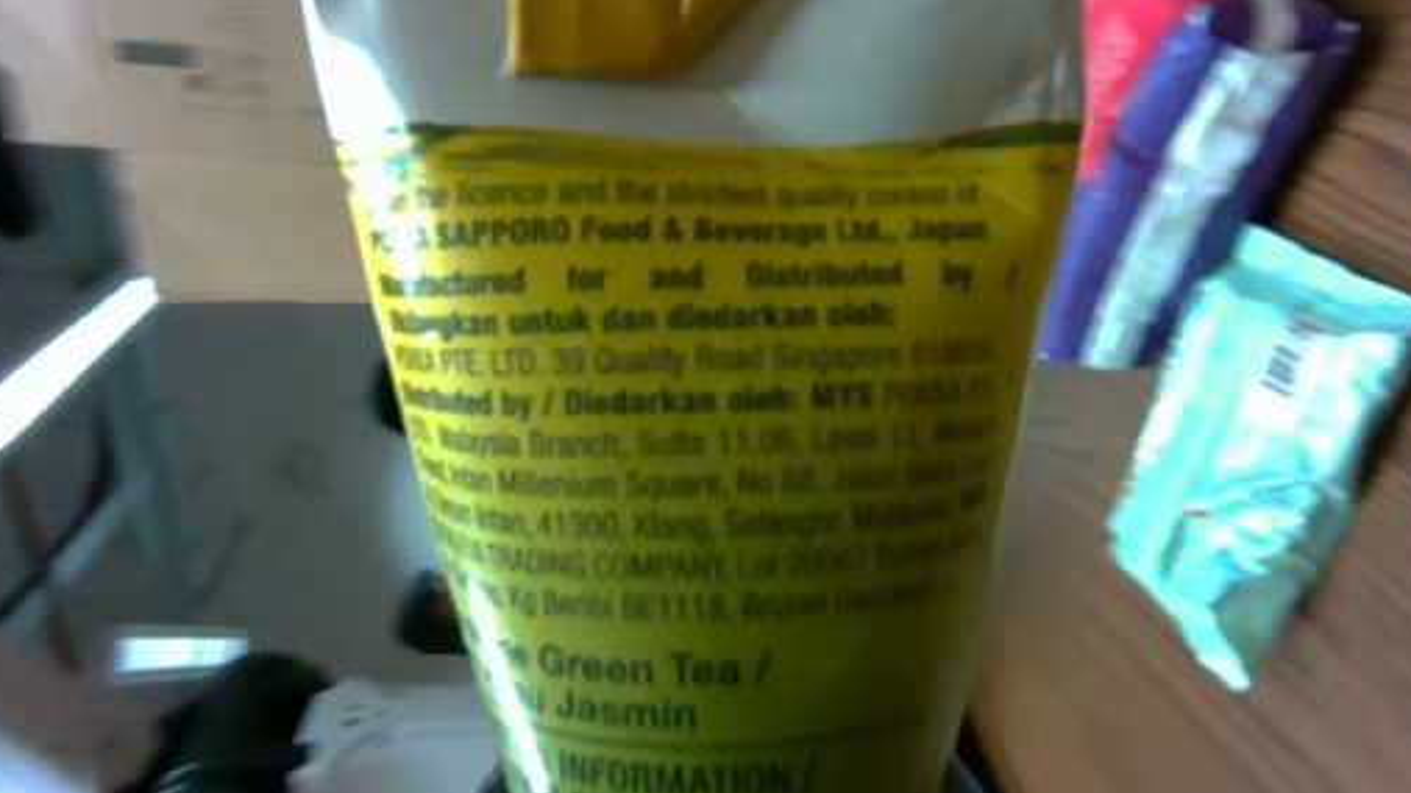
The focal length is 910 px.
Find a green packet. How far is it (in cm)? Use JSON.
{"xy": [1284, 374], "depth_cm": 25.6}
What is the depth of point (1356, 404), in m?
0.24
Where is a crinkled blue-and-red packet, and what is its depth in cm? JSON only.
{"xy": [1223, 51], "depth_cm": 24.9}
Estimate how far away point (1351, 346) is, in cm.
23.7
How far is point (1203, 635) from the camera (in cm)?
28.0
